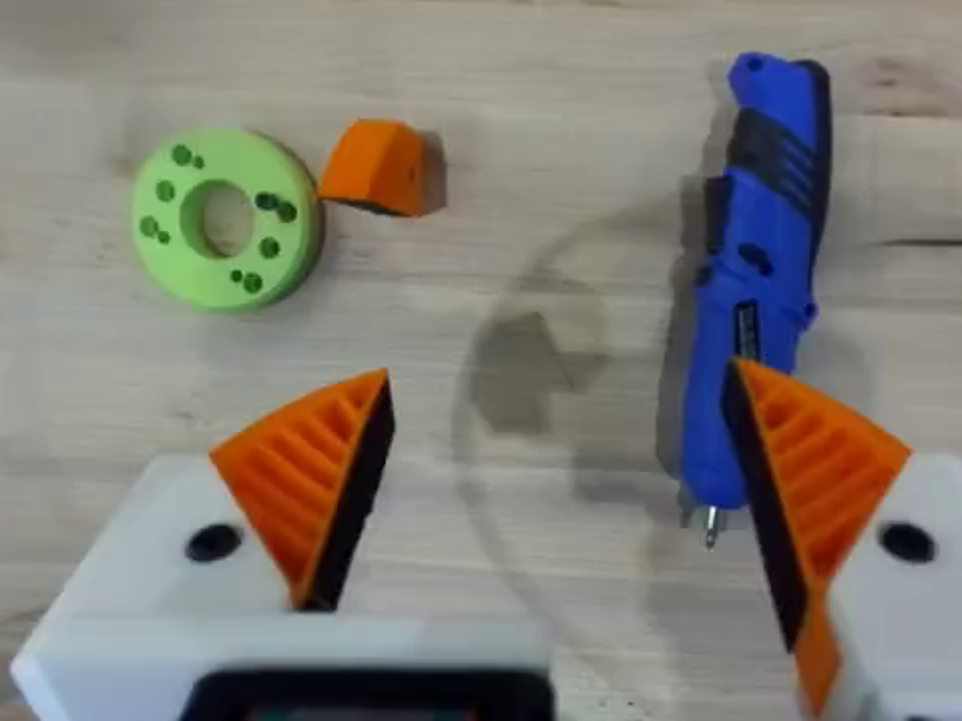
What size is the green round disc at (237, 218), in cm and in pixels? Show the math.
Physical size ≈ 9.1 cm
Opposite edges: (131, 218), (318, 218)
Apparent size = 318 − 131 = 187 px
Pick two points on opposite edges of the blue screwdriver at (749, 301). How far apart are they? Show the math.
Physical size ≈ 5.4 cm
Opposite edges: (696, 296), (816, 308)
Apparent size = √((816 − 696)² + (308 − 296)²) = 121 px
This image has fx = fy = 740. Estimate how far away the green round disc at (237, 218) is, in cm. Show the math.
Distance = focal length × physical size ÷ apparent size = 740 × 9.1 ÷ 187 = 36.0 cm
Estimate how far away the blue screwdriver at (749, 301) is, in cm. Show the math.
Distance = focal length × physical size ÷ apparent size = 740 × 5.4 ÷ 121 = 33.0 cm
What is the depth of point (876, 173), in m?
0.349
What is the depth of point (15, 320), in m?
0.385
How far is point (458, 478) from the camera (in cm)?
37.8
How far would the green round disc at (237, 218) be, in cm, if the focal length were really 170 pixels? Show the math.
Distance = focal length × physical size ÷ apparent size = 170 × 9.1 ÷ 187 = 8.3 cm
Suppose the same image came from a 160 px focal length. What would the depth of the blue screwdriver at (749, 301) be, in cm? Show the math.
Distance = focal length × physical size ÷ apparent size = 160 × 5.4 ÷ 121 = 7.1 cm
